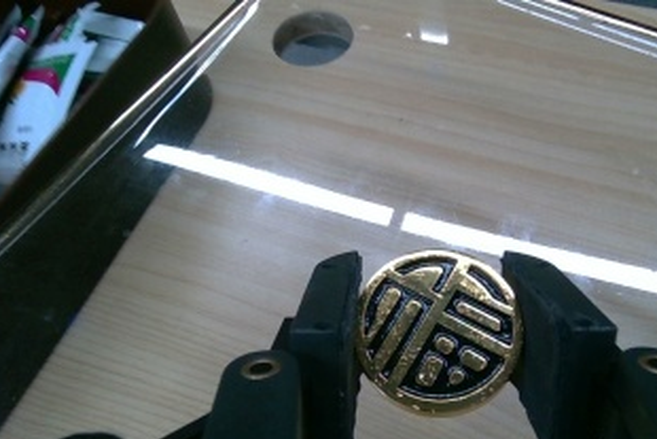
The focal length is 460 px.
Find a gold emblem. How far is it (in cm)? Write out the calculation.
Location: (439, 329)
Edges: (439, 251), (439, 412)
Apparent size = 412 - 251 = 161 px
Physical size ≈ 2.9 cm
Depth = focal length · physical size / apparent size = 460 · 2.9 / 161 = 8.3 cm
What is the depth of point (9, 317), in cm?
17.6
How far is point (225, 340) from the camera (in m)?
0.200
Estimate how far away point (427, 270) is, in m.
0.087
